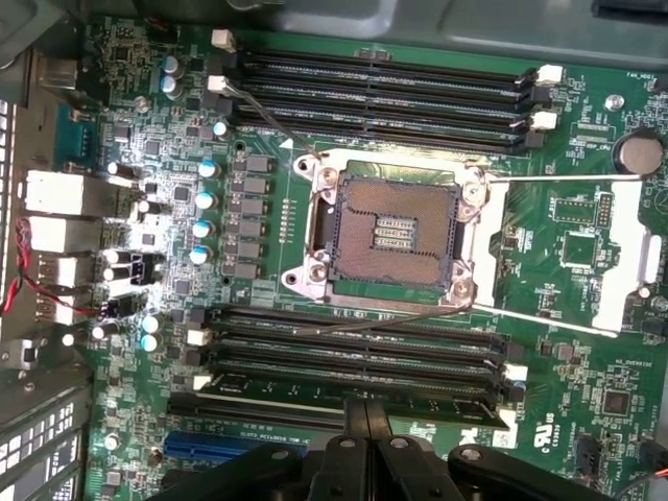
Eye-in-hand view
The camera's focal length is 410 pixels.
The scene depth at the empty processor socket located at (402,232) is 8.0 in.
The camera sees the ram located at (312,388) at a depth of 7.7 in.
Measured from the camera, the surface at (40,121) is 7.1 in away.
Along the camera's viewing axis, the surface at (359,133) is 7.8 in out.
Along the camera's viewing axis, the surface at (200,247) is 7.9 in out.
Judging by eye, the surface at (574,117) is 7.9 in from the camera.
Taking depth into account, the empty processor socket located at (402,232) and the ram located at (312,388) are 3.4 in apart.
